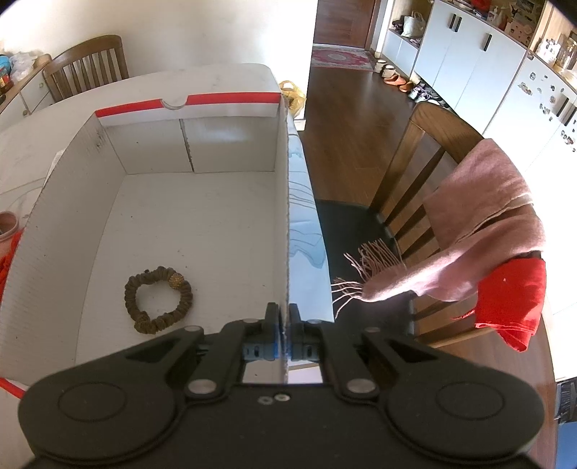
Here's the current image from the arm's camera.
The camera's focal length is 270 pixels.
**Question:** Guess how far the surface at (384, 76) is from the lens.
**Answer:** 199.1 centimeters

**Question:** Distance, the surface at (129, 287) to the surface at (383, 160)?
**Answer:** 151.7 centimeters

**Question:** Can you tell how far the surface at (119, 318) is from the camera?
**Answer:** 22.0 centimeters

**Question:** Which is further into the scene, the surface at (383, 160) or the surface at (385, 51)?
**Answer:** The surface at (385, 51)

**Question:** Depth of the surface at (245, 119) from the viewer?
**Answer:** 24.5 centimeters

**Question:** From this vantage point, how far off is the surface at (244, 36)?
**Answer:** 93.4 centimeters

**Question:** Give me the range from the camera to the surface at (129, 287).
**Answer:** 21.8 centimeters

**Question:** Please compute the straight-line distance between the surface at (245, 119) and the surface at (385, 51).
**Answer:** 295.8 centimeters

